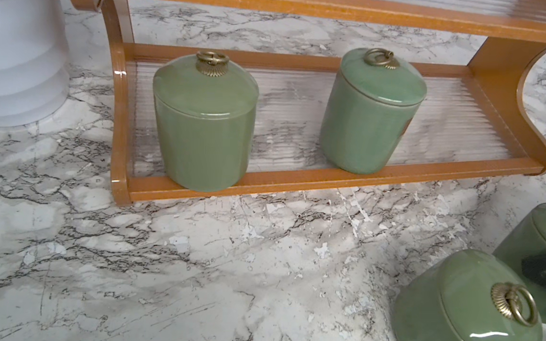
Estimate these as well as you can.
Can you tell how far the spot at x=158, y=87 is from the camera? A rough figure will do. Use a full sentence. Answer: The distance between the lens and the spot at x=158, y=87 is 9 inches.
Can you tell how far the spot at x=406, y=13 is from the camera? A rough figure will do. Use a full sentence. Answer: The distance between the lens and the spot at x=406, y=13 is 9 inches.
Can you tell how far the spot at x=188, y=79 is from the camera? A rough figure will do. Use a full sentence. Answer: The distance between the lens and the spot at x=188, y=79 is 9 inches.
Can you tell how far the spot at x=323, y=209 is from the camera? A rough figure will do. Use a full sentence. Answer: The distance between the lens and the spot at x=323, y=209 is 12 inches.
Can you tell how far the spot at x=424, y=202 is from the camera? A rough figure will do. Use a full sentence. Answer: The distance between the lens and the spot at x=424, y=202 is 14 inches.
Can you tell how far the spot at x=414, y=144 is from the camera? A rough figure will do. Use a full sentence. Answer: The distance between the lens and the spot at x=414, y=144 is 15 inches.
How far away from the viewer does the spot at x=205, y=194 sit? A rough figure will do. Use a full sentence. Answer: The image puts the spot at x=205, y=194 at a depth of 11 inches.
Taking depth into account, what's the distance between the spot at x=323, y=209 and the spot at x=158, y=87? A rough figure will do. Use a full sentence. Answer: The estimated distance from the spot at x=158, y=87 to the spot at x=323, y=209 is 7 inches.
